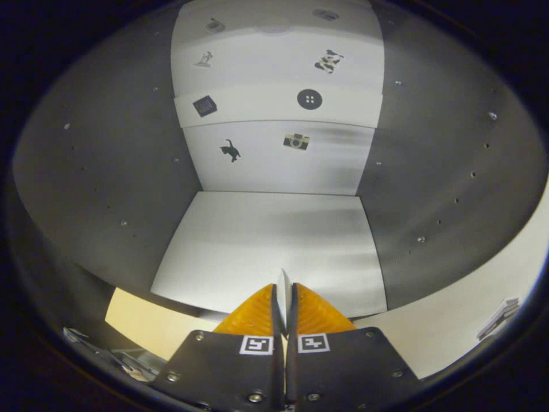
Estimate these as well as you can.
<question>Does the round black button sticker at (309, 99) appear closer to the camera than the black cat at (230, 150) in this picture?</question>
<answer>Yes.</answer>
<question>How far does the white back panel at (281, 166) sit from the grey cabinet side walls at (441, 189)?</question>
<answer>0.318 m.</answer>
<question>From the camera, how far is the grey cabinet side walls at (441, 189)?</question>
<answer>0.134 m.</answer>
<question>Does the white back panel at (281, 166) or the cabinet floor at (269, 246) sit farther from the camera?</question>
<answer>The white back panel.</answer>
<question>Depth order question: does point (405, 178) come after the dark square sticker at (205, 106) going away from the camera?</question>
<answer>No.</answer>
<question>What's the z-distance of point (374, 178) from the camera?</question>
<answer>0.321 m.</answer>
<question>What depth would a depth sensor at the camera report for point (164, 182)?</question>
<answer>0.312 m.</answer>
